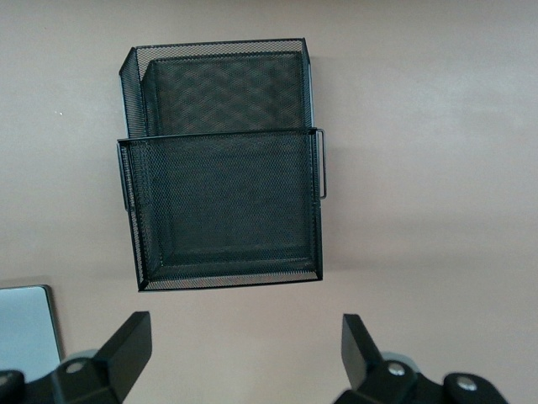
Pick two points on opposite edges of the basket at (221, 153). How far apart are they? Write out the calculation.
True span ≈ 26.2 cm
Edge pixels: (121, 170), (324, 159)
Apparent span = √((324 - 121)² + (170 - 159)²) = 203 px
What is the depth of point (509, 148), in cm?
56.1
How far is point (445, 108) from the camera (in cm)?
54.8
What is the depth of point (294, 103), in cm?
54.0
